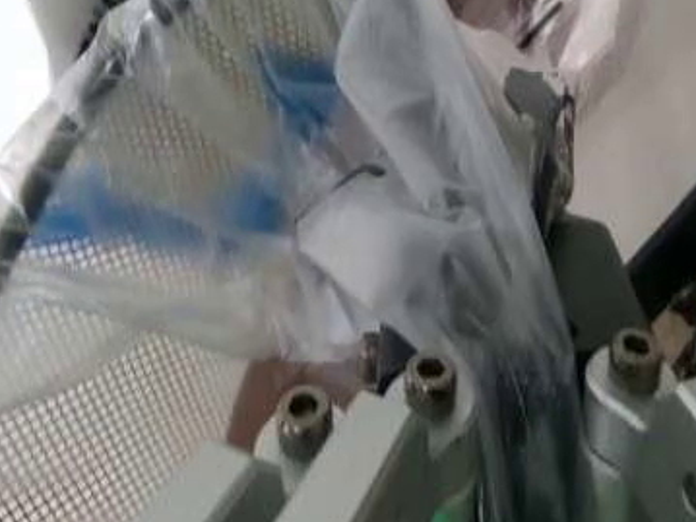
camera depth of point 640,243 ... 0.512 m
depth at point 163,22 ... 0.193 m
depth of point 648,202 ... 0.495 m
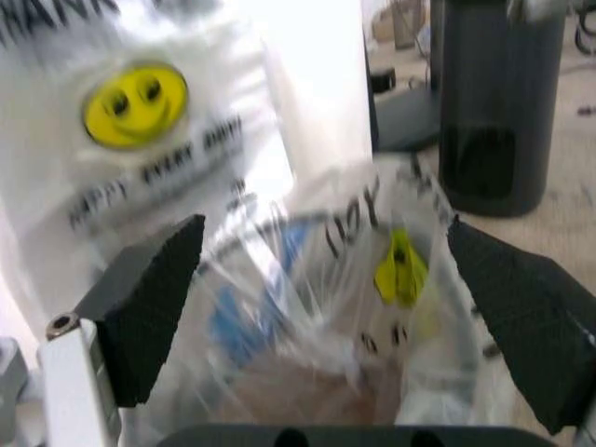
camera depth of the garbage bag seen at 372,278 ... 0.275 m
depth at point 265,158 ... 0.425 m
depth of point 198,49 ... 0.347 m
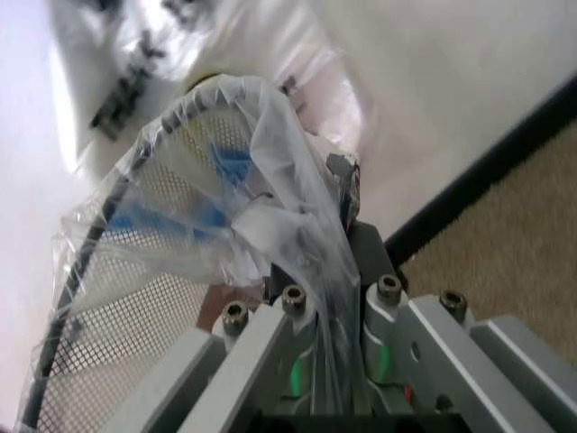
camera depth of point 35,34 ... 0.371 m
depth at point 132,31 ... 0.341 m
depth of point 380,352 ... 0.098 m
